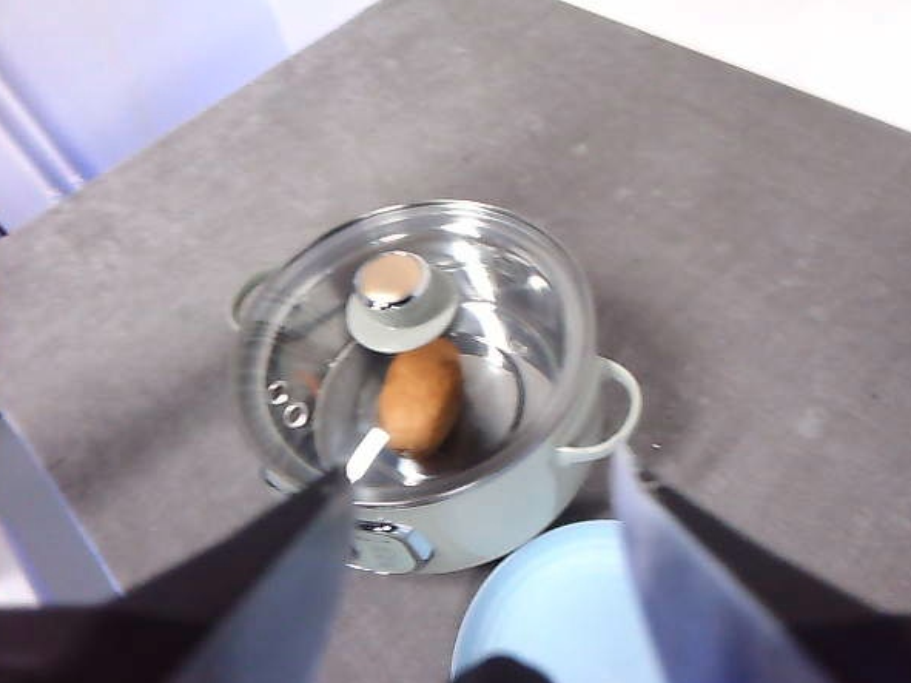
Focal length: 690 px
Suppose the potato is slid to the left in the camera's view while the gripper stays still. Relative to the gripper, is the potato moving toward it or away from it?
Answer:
away from it
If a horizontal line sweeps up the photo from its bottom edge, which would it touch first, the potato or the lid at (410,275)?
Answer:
the potato
